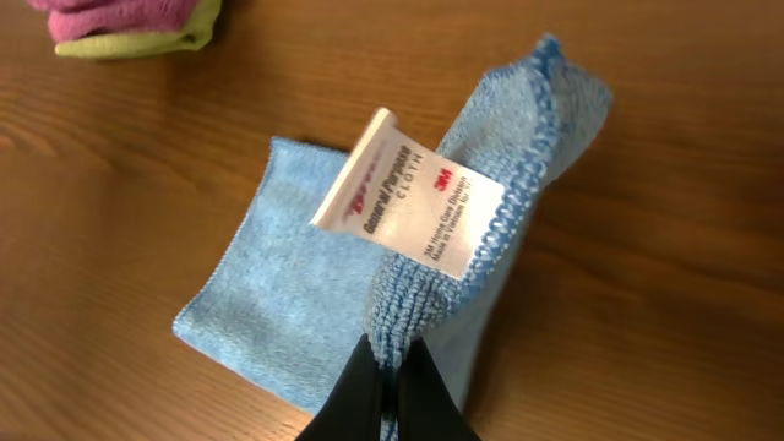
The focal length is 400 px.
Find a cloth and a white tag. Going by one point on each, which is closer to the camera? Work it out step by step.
Cloth: at (145, 43), depth ~ 33.0 cm
White tag: at (409, 201), depth ~ 8.8 cm
Comparison: 8.8 < 33.0
Closer to the camera: white tag
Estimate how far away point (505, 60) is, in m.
0.25
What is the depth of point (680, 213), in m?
0.20
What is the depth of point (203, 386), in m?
0.24
